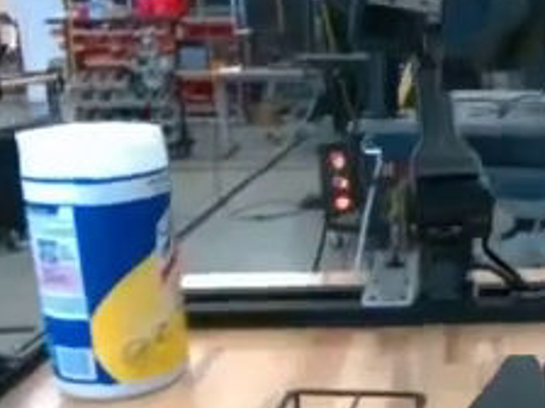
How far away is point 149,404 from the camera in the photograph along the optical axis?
26.43 inches

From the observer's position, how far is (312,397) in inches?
25.38

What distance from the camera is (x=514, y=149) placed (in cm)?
115.3

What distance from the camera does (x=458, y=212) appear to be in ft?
2.48

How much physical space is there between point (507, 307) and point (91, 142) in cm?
40.8

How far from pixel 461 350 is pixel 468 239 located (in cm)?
12.0

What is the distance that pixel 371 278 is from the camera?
826 mm

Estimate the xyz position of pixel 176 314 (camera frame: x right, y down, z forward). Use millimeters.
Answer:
(-78, 96, 715)

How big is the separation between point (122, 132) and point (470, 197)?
31.7 centimetres

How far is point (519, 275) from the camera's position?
803mm

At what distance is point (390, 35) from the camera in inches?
20.64

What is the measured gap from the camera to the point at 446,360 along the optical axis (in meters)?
0.69

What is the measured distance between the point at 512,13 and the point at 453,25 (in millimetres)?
37

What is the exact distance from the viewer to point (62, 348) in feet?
2.28

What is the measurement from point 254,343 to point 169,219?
15.3 cm

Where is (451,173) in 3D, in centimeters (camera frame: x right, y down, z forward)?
(17.0, -3.0, 74.2)

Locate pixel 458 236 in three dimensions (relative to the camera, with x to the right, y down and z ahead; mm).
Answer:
(185, 32, 772)

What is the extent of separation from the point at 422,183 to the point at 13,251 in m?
3.85
